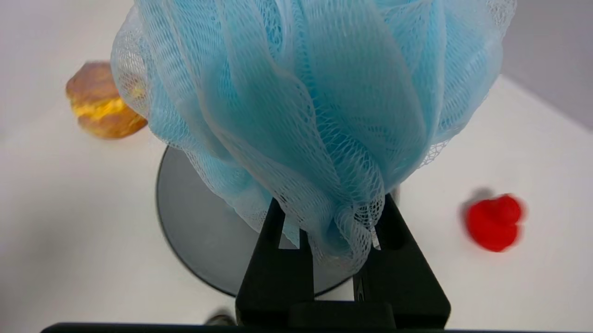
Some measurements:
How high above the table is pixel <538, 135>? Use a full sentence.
Pixel <538, 135> is 0.0 in above the table.
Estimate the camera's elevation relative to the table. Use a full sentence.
The camera is 11.4 in above the table.
